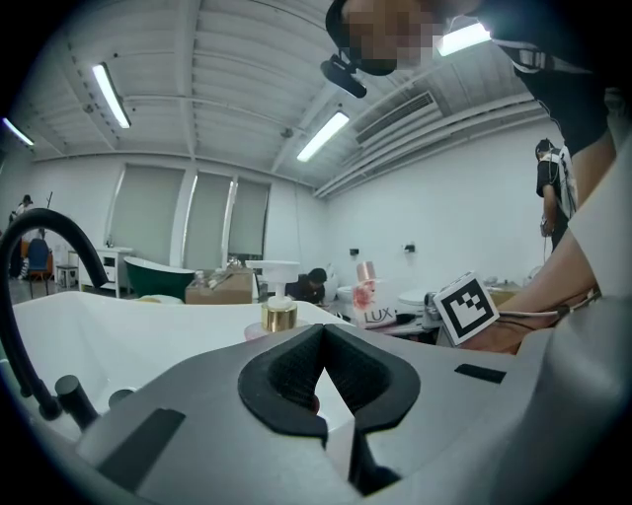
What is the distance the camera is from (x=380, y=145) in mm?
1946

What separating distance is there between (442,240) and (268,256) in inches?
124.88

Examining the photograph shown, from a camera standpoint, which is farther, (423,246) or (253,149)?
(253,149)

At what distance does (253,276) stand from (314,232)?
7.500 ft

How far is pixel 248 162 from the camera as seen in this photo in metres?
2.81

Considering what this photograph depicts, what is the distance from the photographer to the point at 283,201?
10.967 ft

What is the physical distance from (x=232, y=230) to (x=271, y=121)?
216.5cm

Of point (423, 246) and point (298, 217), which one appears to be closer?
point (423, 246)

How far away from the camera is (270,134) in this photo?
218.6 centimetres

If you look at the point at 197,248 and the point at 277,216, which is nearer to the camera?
the point at 197,248

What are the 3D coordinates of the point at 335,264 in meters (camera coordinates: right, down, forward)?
(0.389, 0.324, 3.527)

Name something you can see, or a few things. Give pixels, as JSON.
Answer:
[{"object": "LUX bottle", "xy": [366, 302]}]

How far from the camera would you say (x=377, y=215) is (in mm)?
2623

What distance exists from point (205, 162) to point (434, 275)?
4.64 m

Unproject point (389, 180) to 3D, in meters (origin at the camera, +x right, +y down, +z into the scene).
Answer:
(1.285, -1.303, 2.422)

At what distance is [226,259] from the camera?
2707 millimetres

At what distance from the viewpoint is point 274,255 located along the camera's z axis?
322.9 cm

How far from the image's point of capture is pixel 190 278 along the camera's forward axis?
1814 mm
